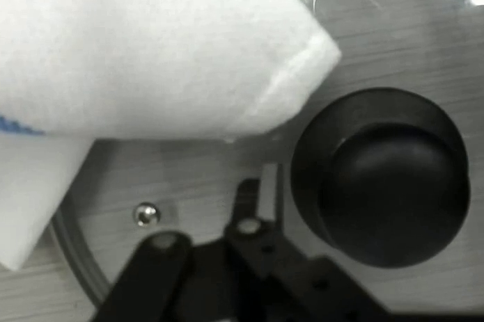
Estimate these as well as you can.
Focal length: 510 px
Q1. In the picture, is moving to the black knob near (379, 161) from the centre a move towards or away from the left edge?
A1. Away from

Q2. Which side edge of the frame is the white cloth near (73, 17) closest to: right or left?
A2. Left

